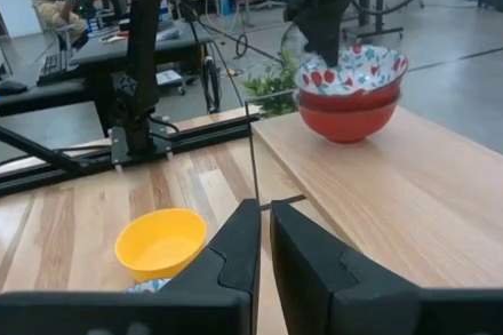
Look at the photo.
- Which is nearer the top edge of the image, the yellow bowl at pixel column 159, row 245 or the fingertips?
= the fingertips
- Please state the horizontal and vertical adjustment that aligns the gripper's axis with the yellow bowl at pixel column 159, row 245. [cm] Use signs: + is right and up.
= [-10.6, -24.7]
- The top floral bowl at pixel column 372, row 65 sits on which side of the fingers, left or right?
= right
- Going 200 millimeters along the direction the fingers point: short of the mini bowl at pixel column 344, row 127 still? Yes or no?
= yes
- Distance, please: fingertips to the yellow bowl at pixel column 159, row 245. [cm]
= 43.0
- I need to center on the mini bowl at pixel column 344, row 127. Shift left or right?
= right
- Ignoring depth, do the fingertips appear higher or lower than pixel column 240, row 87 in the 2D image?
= lower
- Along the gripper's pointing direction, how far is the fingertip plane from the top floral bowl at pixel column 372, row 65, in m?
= 0.347
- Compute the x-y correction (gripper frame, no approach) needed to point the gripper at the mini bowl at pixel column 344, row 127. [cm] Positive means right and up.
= [11.3, -6.3]
